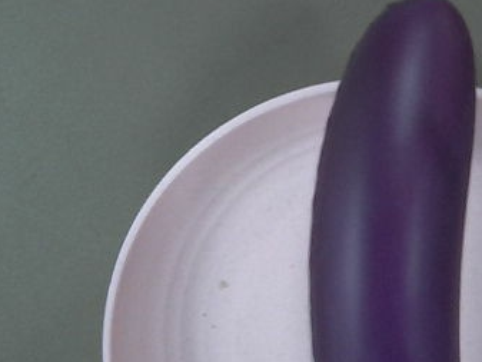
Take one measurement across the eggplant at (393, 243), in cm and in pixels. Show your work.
Actual size: about 3.1 cm
Endpoints: (311, 242), (461, 245)
Size in the image = sqrt((461 - 311)^2 + (245 - 242)^2) = 150 px
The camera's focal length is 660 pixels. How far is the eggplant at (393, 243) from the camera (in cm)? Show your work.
Distance from the camera = focal length * actual size / size in the image = 660 * 3.1 / 150 = 13.6 cm
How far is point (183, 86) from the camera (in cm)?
23.9
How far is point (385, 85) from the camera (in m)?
0.14
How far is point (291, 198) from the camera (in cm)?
23.6
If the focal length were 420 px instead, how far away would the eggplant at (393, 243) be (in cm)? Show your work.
Distance from the camera = focal length * actual size / size in the image = 420 * 3.1 / 150 = 8.7 cm
